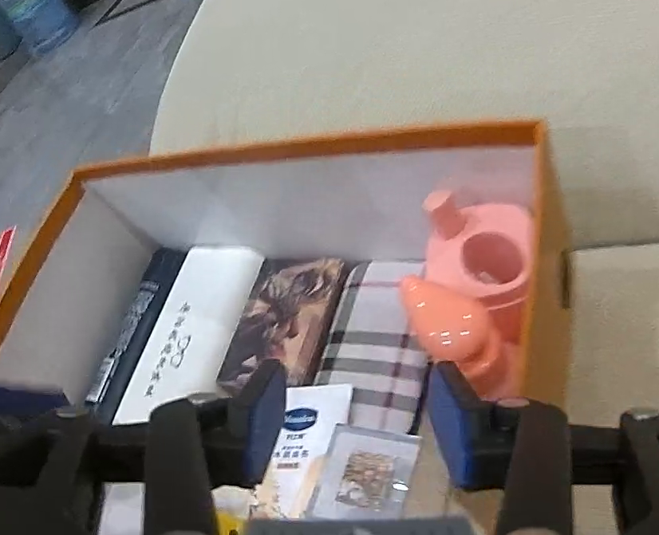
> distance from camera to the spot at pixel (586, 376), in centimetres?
~27.1 centimetres
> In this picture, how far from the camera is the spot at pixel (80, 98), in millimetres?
~1873 millimetres
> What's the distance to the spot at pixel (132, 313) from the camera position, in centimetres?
~37.3 centimetres
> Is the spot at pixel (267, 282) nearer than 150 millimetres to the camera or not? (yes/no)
No
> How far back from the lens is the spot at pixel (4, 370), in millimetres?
~306 millimetres
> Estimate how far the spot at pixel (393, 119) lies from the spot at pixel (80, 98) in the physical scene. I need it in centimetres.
~181.9 centimetres
